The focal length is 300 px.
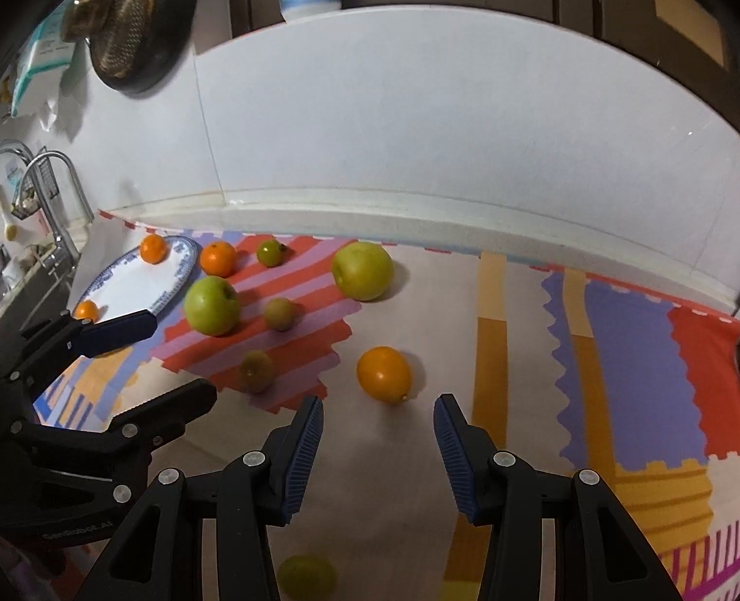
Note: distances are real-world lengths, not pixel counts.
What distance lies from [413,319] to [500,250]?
0.379 feet

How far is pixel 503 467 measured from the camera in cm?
6.6

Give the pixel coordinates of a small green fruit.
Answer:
[306, 576]

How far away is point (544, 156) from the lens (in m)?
0.210

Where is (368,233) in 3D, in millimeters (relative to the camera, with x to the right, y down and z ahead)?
(-2, -69, 305)

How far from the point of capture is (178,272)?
30.2cm

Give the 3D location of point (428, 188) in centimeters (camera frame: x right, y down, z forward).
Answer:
(5.5, -10.7, 27.1)

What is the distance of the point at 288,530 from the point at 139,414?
0.343 feet

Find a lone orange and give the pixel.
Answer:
[383,372]

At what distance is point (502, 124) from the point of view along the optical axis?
20.5cm

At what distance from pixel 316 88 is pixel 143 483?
0.303 meters

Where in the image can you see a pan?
(130, 38)

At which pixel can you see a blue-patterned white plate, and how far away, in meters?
(130,282), 0.315 meters

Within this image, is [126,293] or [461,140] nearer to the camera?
[461,140]

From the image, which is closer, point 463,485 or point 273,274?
point 463,485

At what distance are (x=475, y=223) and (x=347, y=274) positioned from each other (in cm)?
13.2

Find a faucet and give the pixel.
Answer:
(43,198)

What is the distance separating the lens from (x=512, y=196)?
24.7 cm

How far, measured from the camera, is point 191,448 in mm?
163

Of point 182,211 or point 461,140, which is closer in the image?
point 461,140

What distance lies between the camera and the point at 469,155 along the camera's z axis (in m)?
0.235

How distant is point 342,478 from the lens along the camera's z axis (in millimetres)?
152
